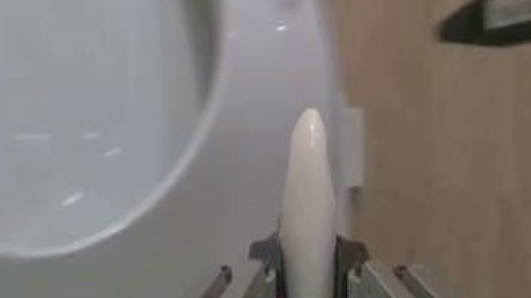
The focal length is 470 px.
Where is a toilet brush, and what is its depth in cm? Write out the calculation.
Pixel: (307, 203)
Opposite edges: (282, 209), (336, 209)
Apparent size = 336 - 282 = 54 px
Actual size ≈ 2.1 cm
Distance from the camera = focal length · actual size / apparent size = 470 · 2.1 / 54 = 18.3 cm
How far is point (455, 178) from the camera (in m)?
0.572
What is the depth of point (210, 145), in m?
0.266
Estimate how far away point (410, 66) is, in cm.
62.8
